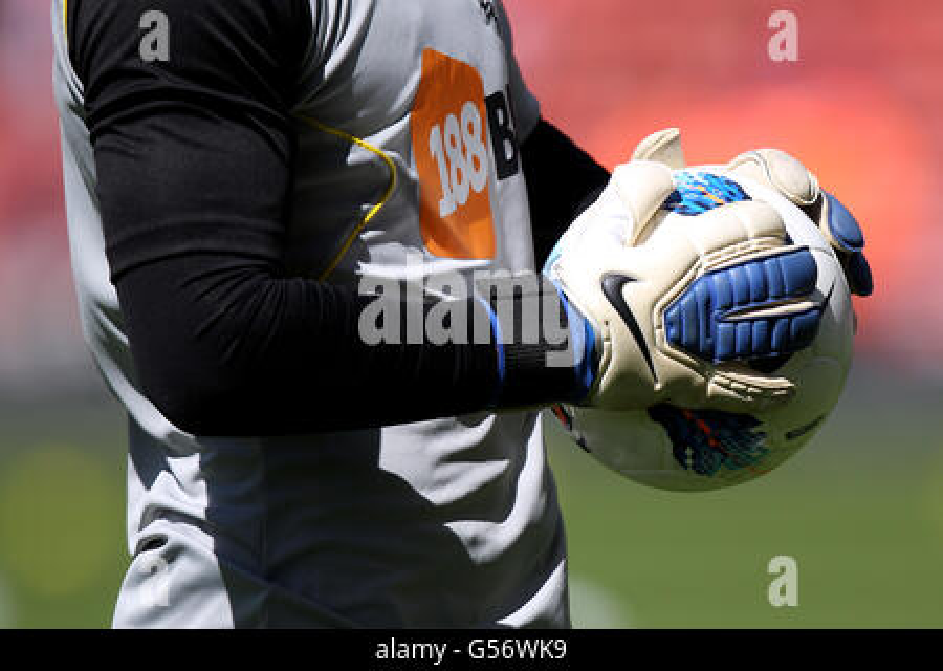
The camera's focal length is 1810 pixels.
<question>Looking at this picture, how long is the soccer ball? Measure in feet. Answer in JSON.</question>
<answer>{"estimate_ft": 0.7}</answer>
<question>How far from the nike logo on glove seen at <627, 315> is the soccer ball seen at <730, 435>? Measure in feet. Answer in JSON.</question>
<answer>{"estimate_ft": 0.4}</answer>
